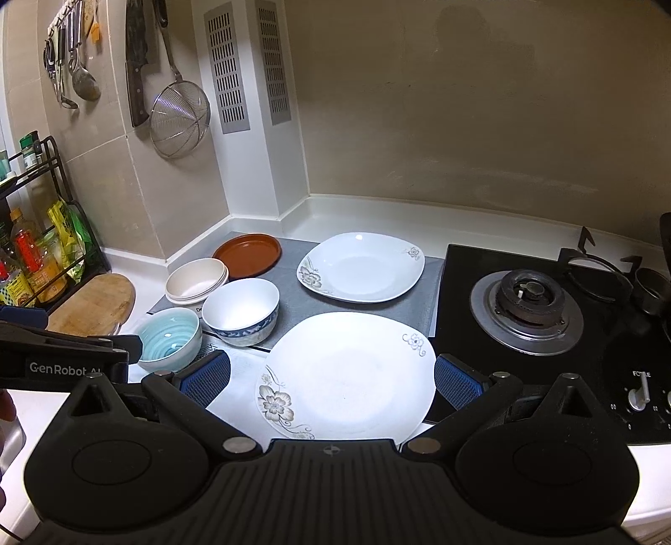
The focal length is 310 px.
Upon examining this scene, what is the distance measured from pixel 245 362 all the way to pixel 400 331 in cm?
21.9

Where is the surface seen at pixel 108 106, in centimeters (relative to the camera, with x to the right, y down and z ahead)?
(-41.6, -33.1, 39.9)

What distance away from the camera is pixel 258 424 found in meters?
0.341

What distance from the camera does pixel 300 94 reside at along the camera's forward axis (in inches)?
25.05

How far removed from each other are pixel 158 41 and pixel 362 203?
1.935 feet

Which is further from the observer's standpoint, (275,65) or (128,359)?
(275,65)

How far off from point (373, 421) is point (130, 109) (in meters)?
0.625

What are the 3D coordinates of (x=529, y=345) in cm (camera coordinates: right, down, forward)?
(25.4, 7.8, 34.6)

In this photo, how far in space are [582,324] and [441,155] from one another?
0.427 metres

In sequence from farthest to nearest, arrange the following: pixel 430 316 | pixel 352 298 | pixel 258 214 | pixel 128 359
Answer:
pixel 258 214 > pixel 352 298 > pixel 430 316 > pixel 128 359

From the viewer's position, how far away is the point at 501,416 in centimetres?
6.8

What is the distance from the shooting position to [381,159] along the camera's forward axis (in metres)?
0.648

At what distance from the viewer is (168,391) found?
0.252 ft

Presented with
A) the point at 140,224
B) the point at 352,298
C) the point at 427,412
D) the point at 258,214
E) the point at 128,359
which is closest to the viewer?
the point at 128,359

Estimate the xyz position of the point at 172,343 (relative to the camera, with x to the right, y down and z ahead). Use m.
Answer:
(-0.266, 0.096, 0.467)

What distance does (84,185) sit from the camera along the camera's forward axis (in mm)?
569

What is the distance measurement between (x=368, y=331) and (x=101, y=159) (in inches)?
24.90

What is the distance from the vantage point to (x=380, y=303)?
472mm

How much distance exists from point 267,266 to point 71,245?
0.568 meters

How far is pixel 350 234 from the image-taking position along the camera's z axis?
0.619 m

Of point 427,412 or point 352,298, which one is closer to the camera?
point 427,412

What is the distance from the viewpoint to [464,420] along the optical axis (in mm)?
66

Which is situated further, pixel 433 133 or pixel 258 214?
pixel 258 214
